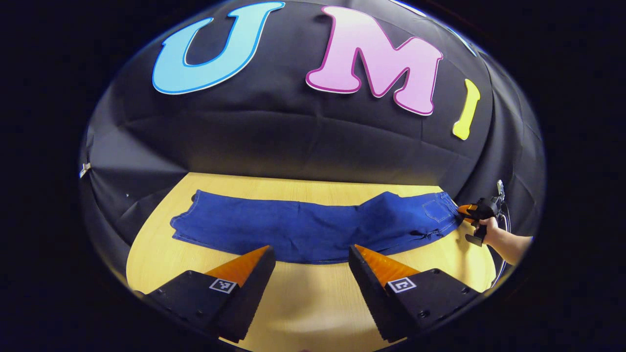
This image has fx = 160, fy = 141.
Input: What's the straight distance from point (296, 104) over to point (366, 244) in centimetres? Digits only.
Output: 36.6
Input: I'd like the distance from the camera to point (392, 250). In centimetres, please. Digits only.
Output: 28.0
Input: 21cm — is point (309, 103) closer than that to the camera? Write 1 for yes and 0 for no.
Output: 0
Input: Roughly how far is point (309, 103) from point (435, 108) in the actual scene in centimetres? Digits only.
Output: 33.7
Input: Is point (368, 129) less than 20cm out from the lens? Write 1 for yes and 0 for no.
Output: 0
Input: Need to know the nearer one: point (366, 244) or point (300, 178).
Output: point (366, 244)
